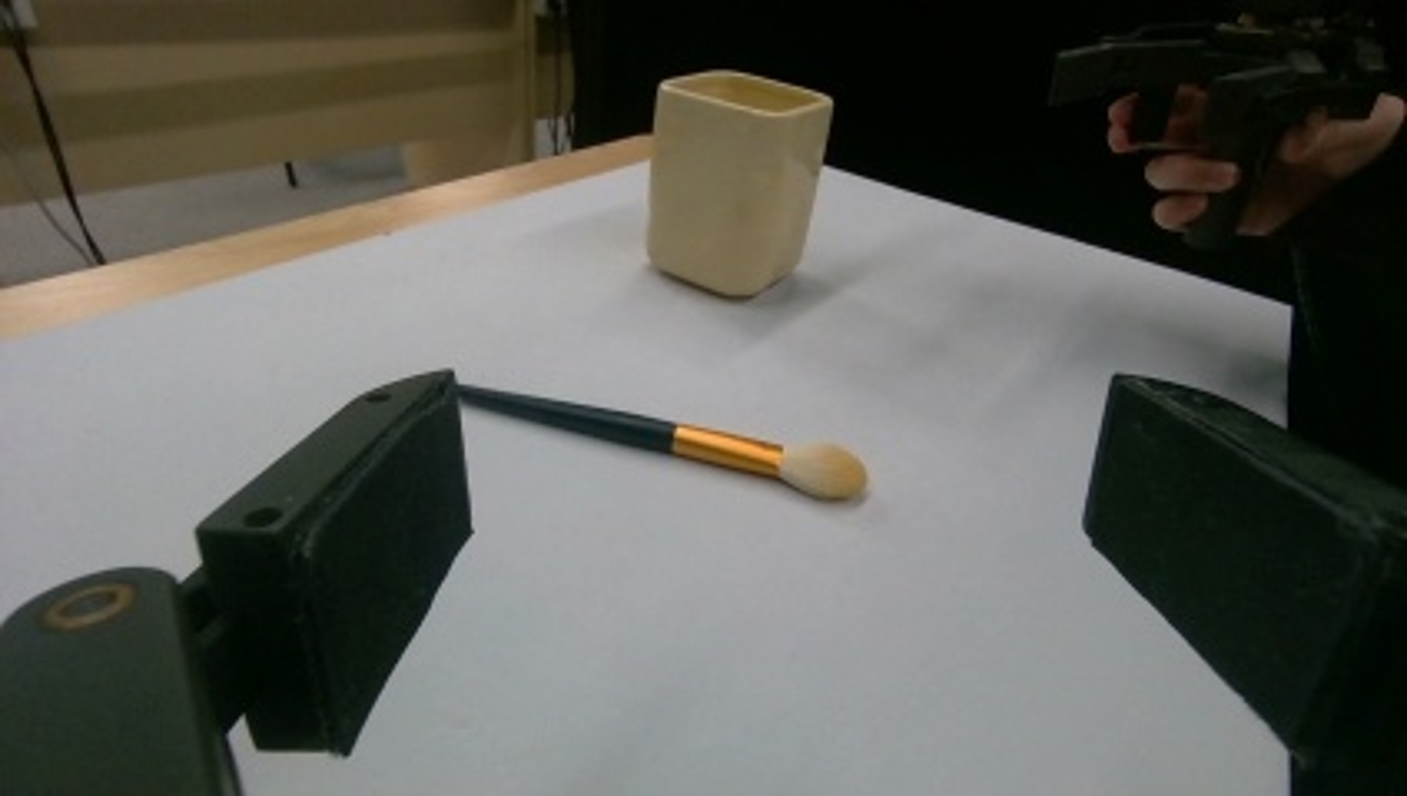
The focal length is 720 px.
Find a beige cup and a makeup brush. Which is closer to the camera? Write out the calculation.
Beige cup: pixel (741, 124), depth ≈ 37.4 cm
Makeup brush: pixel (817, 465), depth ≈ 29.3 cm
Comparison: 29.3 < 37.4
Answer: makeup brush
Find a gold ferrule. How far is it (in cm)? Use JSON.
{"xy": [744, 456], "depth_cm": 30.1}
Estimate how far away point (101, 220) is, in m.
1.817
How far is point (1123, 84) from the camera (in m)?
0.363
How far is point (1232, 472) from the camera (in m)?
0.075
